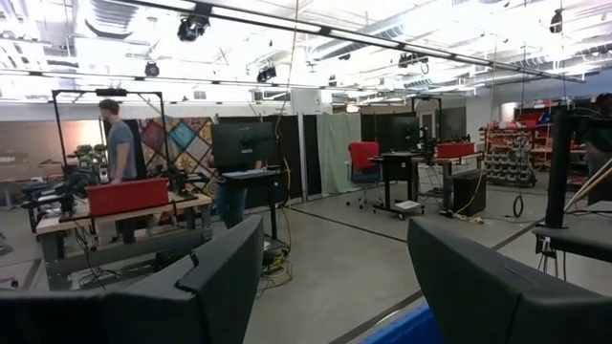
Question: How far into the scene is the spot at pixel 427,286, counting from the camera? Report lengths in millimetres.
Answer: About 91 millimeters from the camera.

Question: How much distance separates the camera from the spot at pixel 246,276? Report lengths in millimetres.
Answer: 85 millimeters, roughly.

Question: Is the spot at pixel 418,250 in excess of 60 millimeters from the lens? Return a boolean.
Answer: true

